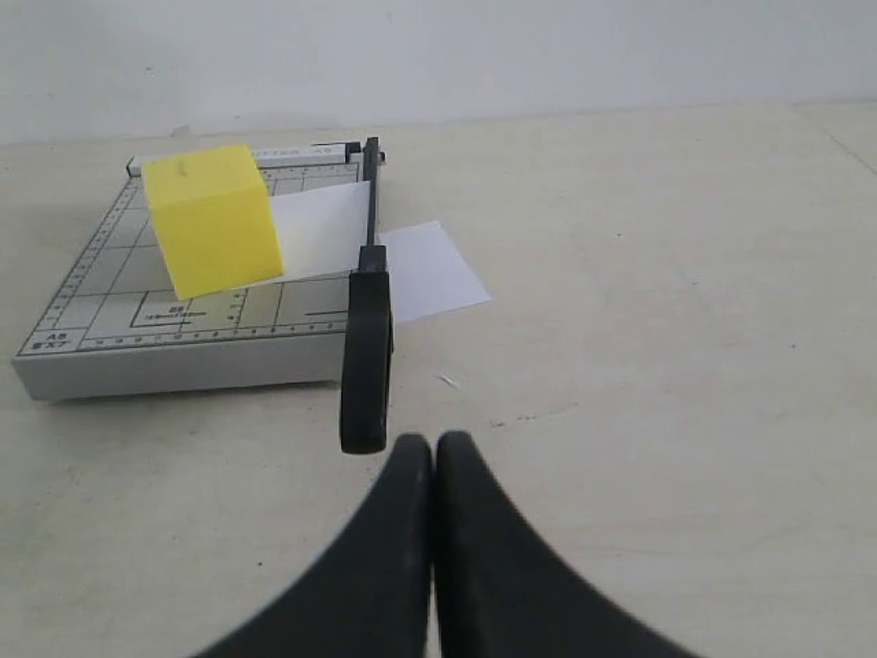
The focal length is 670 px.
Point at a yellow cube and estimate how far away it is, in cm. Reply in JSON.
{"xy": [206, 195], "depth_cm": 35.6}
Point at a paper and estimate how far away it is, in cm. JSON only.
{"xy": [433, 281], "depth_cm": 45.3}
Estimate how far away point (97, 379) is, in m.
0.363
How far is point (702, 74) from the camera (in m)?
0.651
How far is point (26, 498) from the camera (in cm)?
32.5
